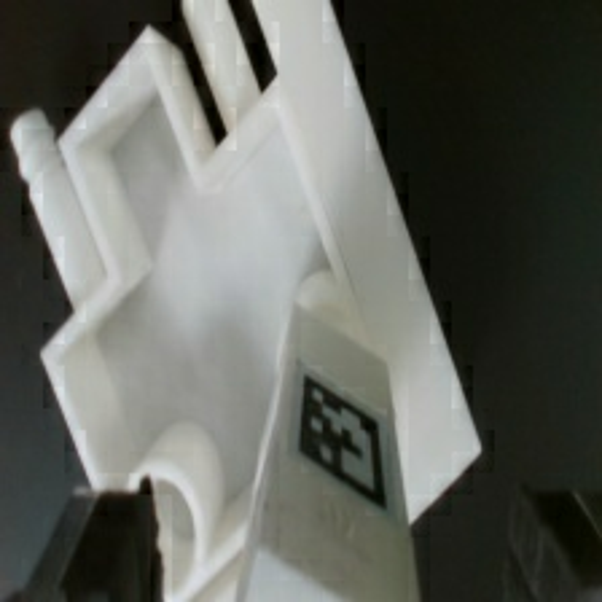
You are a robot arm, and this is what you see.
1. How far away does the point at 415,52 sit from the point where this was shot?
Depth: 163 millimetres.
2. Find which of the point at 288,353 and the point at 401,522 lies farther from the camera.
My answer is the point at 288,353.
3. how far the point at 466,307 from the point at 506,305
Around 15 millimetres.
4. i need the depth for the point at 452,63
162 millimetres.
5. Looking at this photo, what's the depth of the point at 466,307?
The camera is 170 millimetres from the point at 466,307.
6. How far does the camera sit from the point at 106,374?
Looks like 182 millimetres.
